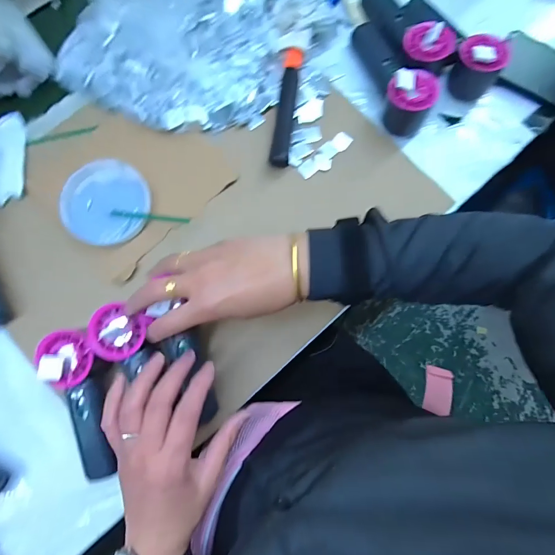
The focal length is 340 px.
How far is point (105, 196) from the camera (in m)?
0.401
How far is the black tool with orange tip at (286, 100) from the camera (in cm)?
43.0
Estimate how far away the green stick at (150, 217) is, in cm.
41.0
